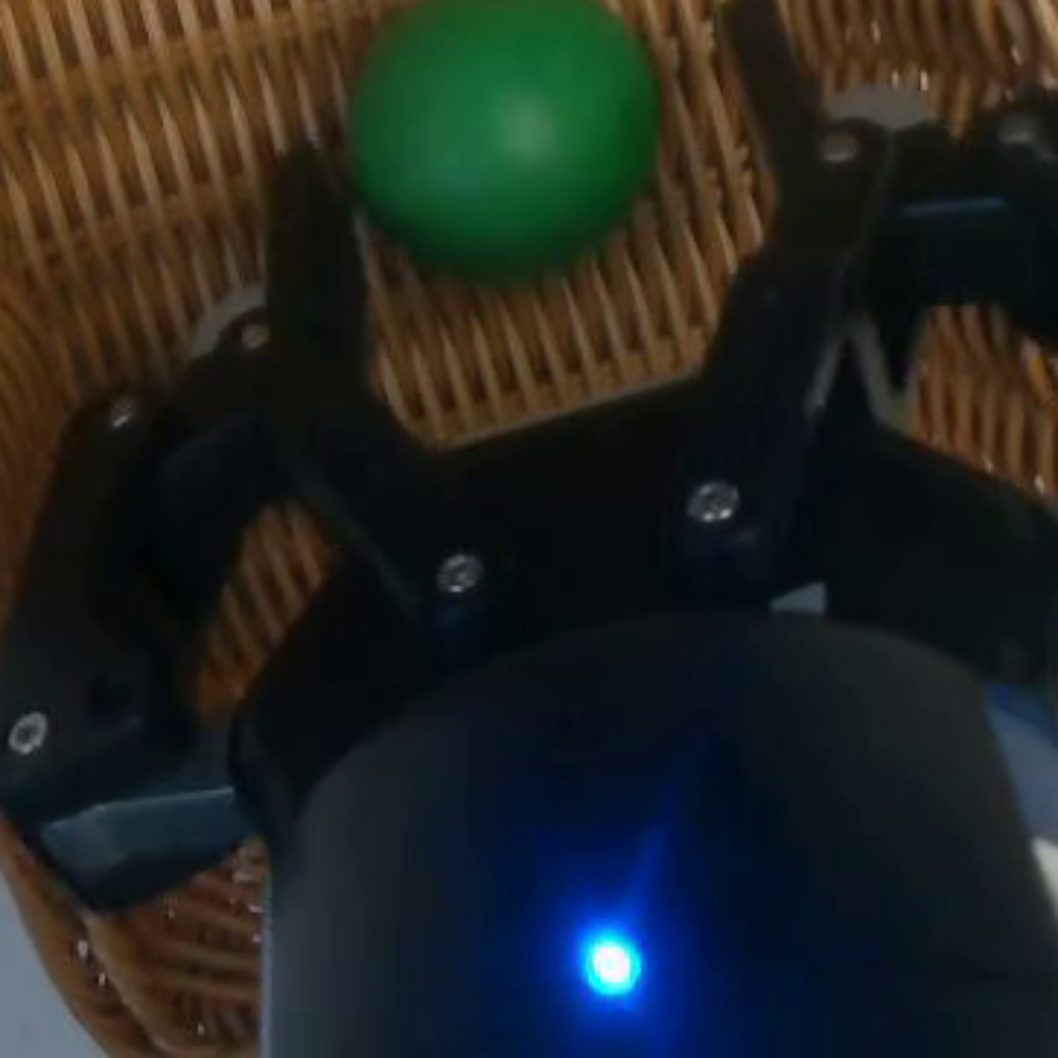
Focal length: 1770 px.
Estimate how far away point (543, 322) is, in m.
0.300
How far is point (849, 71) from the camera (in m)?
0.269
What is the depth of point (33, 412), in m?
0.288
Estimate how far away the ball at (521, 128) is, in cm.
25.0
